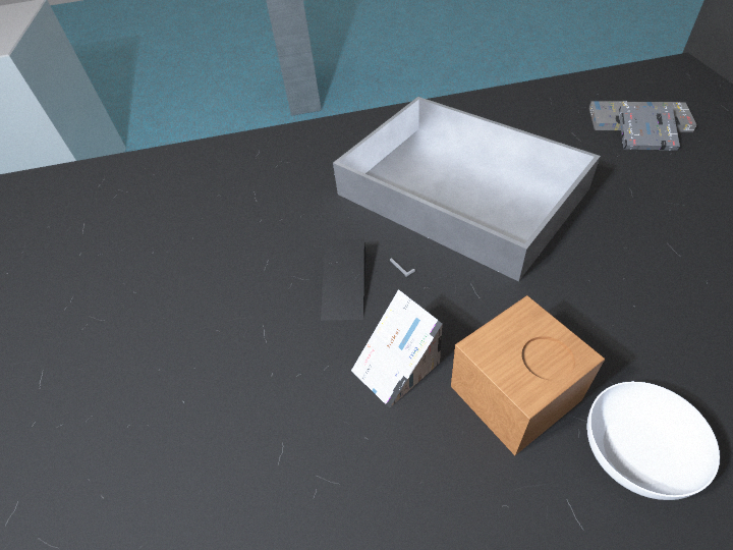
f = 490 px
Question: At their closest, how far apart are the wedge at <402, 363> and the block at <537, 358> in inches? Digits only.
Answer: 1.0

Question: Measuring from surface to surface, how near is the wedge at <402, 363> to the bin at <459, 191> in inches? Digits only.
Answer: 5.3

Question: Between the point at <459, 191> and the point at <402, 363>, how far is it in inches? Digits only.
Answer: 11.8

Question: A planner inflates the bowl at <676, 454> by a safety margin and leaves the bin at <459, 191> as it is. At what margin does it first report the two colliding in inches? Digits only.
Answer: 6.4

